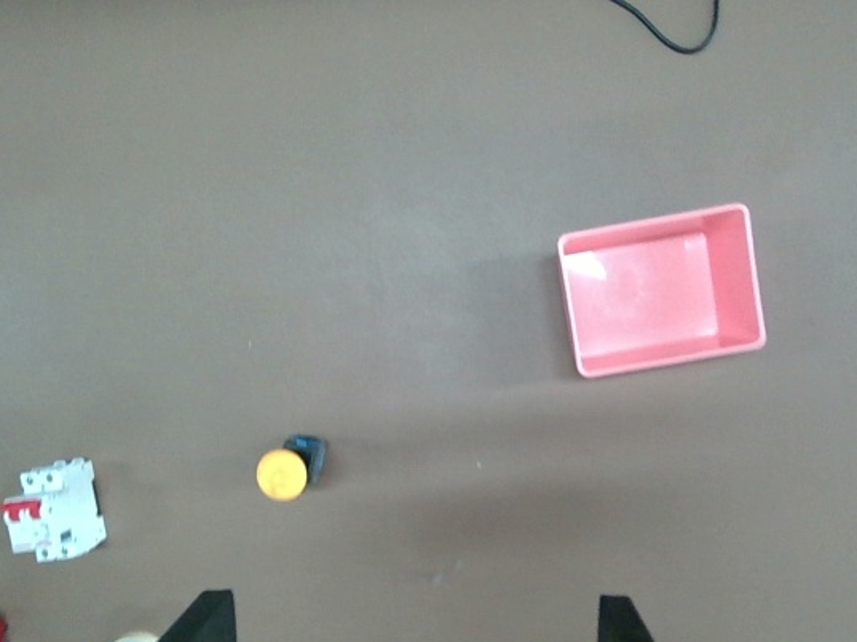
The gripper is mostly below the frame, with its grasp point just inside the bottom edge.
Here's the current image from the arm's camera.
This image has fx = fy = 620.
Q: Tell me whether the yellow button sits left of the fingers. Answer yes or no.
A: yes
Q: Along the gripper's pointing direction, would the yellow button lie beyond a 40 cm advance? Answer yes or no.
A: no
